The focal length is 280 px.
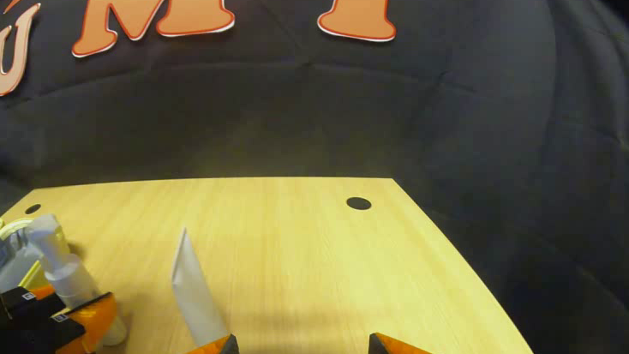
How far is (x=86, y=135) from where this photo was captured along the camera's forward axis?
49.1cm

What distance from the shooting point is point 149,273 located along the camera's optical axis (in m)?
0.328

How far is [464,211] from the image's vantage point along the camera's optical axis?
675 mm

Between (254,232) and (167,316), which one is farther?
(254,232)

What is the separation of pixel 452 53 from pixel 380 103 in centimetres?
24.2

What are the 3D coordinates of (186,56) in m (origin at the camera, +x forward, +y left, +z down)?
(0.455, 0.242, -0.284)

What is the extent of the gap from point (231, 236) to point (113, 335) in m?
0.271

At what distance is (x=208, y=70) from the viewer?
0.484m

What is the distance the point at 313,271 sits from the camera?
0.370 m

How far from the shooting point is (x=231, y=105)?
538 millimetres

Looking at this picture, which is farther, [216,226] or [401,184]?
[401,184]

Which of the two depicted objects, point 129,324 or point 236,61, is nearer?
point 129,324

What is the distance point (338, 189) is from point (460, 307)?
39.0 centimetres

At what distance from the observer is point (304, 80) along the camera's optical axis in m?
0.535

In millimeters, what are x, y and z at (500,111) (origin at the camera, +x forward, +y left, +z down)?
(544, -452, -202)

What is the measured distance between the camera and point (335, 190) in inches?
24.31

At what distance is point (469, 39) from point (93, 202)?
1.001 metres

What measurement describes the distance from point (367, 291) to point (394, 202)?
294 millimetres

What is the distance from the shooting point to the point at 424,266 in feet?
1.287

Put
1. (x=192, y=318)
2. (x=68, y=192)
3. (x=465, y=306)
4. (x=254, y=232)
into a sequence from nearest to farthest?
(x=192, y=318), (x=465, y=306), (x=254, y=232), (x=68, y=192)

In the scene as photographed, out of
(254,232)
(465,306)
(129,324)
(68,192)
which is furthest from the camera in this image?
(68,192)

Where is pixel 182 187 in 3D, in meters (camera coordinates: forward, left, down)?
(0.591, 0.306, 0.019)

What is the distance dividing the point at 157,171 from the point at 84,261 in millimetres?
319
